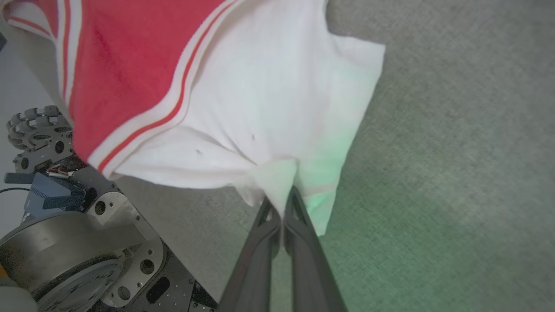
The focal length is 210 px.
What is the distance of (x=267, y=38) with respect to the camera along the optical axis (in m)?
0.12

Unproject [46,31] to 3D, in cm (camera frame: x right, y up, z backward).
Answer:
(-17.8, 9.6, -15.1)

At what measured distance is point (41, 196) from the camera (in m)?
0.26

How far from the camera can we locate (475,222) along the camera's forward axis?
0.314ft

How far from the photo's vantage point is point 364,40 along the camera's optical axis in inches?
4.14

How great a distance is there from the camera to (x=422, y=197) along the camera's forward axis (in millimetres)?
100

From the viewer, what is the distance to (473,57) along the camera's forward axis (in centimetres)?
9.6

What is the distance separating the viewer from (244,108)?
122 millimetres

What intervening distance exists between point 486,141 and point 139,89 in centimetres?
19.3

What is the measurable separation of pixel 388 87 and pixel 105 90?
175 mm

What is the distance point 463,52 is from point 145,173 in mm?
183

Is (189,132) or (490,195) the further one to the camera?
(189,132)

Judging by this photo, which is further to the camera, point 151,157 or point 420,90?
point 151,157

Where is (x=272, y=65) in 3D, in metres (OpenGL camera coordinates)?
(-0.003, 0.050, -0.117)

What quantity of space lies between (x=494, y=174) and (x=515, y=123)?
0.03 m

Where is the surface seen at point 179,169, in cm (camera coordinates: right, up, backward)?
(-5.9, -0.8, -12.8)

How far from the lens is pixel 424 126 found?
3.93 inches

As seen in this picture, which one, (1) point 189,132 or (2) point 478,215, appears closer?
(2) point 478,215

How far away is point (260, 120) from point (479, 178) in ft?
0.36

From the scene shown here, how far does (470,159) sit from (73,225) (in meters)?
0.36

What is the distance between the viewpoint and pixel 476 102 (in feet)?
0.31
